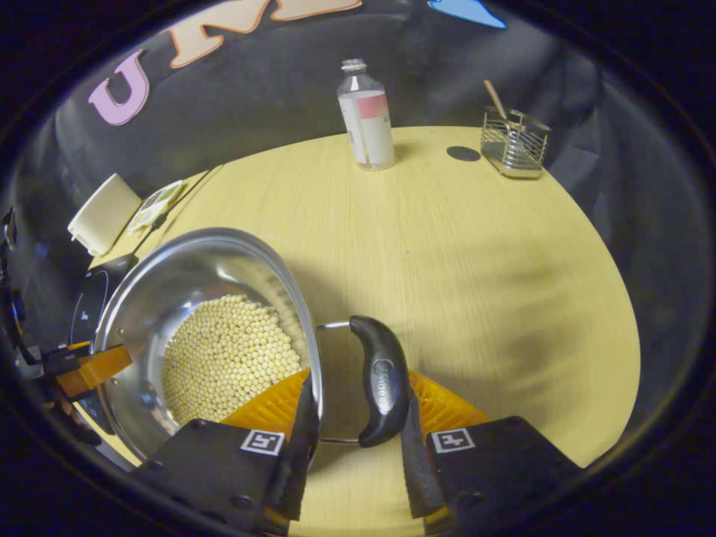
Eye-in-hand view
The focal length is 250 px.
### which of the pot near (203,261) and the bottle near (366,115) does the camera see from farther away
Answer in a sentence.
The bottle is the more distant one.

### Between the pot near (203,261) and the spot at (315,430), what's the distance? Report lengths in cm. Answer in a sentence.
It comes to 19.0 cm.

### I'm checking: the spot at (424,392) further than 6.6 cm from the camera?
Yes

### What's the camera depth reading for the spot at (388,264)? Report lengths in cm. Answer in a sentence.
The depth is 23.1 cm.

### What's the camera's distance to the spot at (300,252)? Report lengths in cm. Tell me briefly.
About 26.0 cm from the camera.

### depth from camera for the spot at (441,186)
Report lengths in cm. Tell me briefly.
Close to 28.5 cm.

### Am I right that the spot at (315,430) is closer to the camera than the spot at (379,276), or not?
Yes

